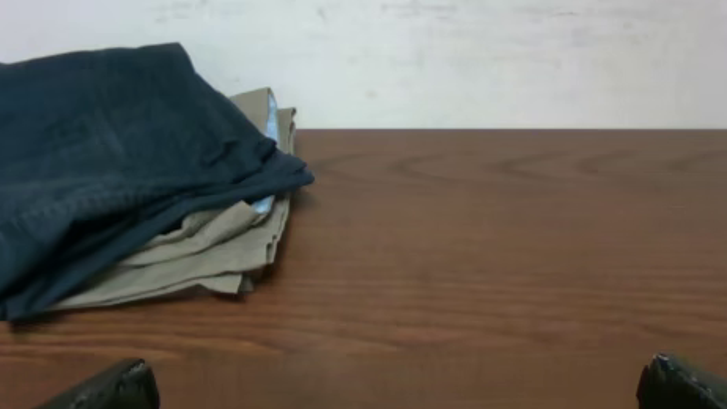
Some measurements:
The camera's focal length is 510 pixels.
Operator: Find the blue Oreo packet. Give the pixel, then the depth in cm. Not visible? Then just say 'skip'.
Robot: skip
